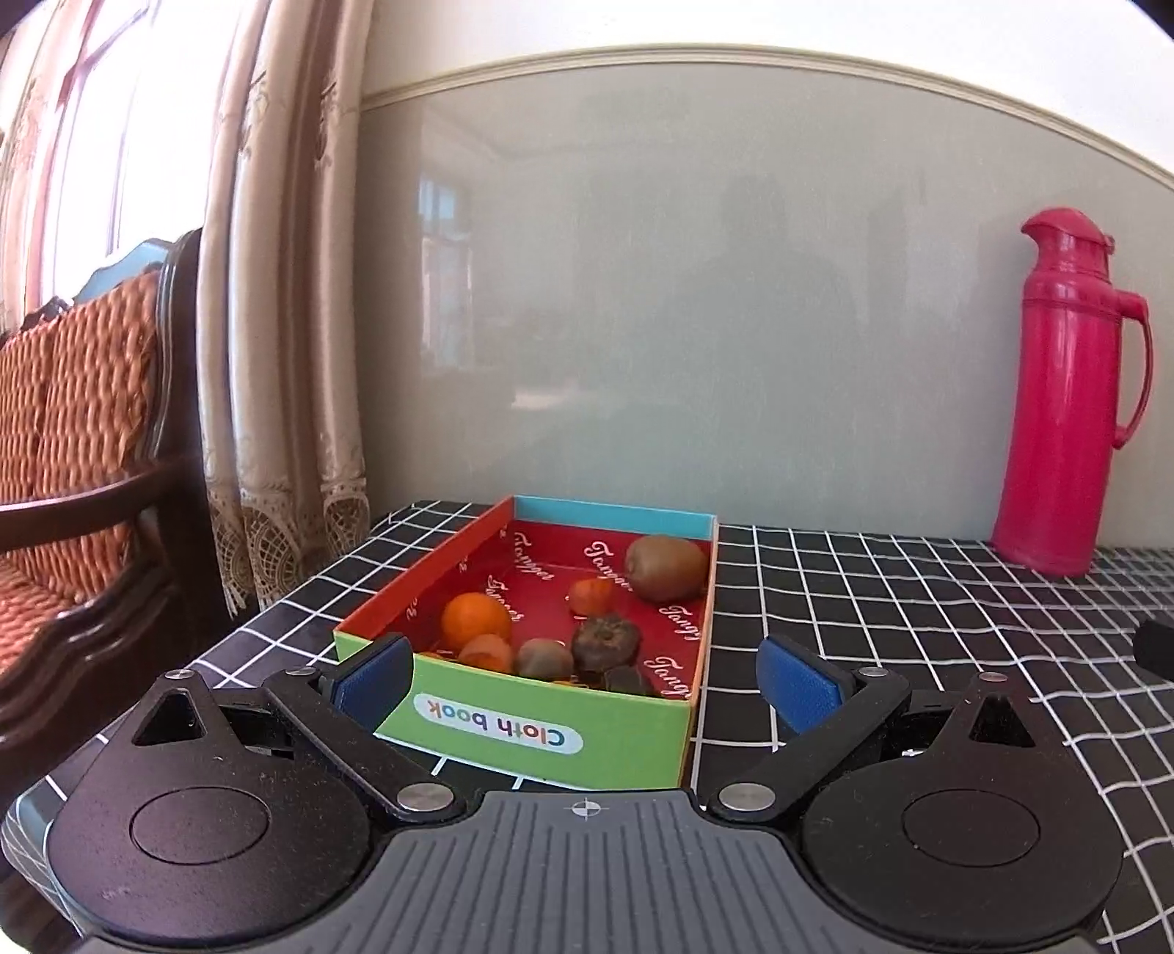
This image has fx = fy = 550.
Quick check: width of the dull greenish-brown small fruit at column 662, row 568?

roughly 6.0 centimeters

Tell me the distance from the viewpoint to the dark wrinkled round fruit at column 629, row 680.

It's about 22.8 centimeters away.

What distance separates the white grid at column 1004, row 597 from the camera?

Its depth is about 38.6 centimeters.

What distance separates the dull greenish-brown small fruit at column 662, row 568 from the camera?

About 38.1 centimeters from the camera.

